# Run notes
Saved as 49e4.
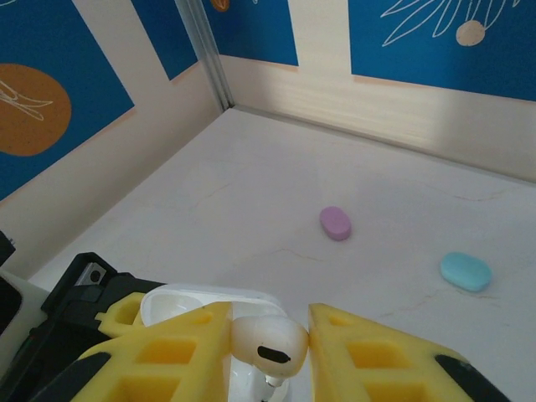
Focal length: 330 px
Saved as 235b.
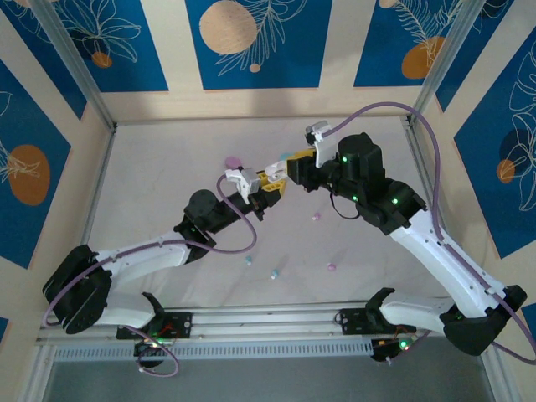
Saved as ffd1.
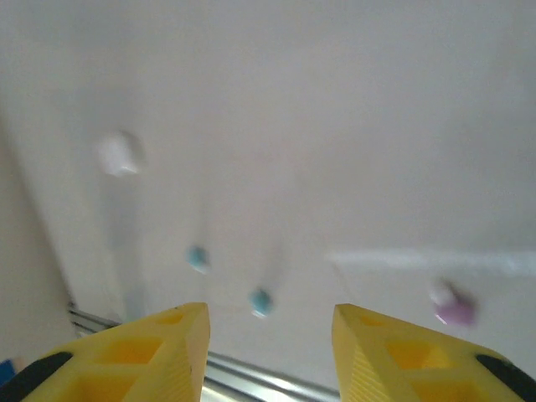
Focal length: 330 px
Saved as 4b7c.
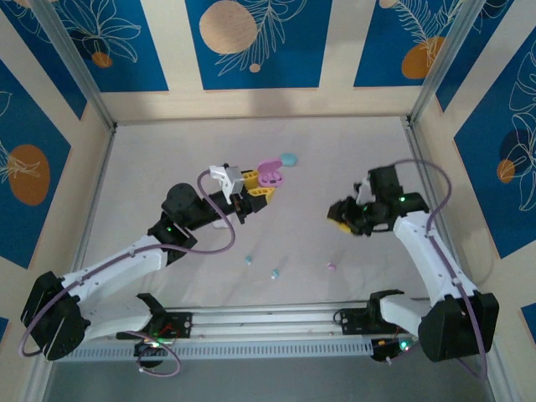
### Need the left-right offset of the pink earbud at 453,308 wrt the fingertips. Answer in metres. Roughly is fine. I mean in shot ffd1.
right: 0.12 m

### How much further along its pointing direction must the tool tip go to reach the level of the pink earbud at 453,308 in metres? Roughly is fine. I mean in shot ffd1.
approx. 0.08 m

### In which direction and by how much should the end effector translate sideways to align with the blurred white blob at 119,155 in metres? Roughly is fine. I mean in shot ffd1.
left: 0.17 m

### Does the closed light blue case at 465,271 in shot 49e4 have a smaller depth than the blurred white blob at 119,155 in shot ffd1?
no

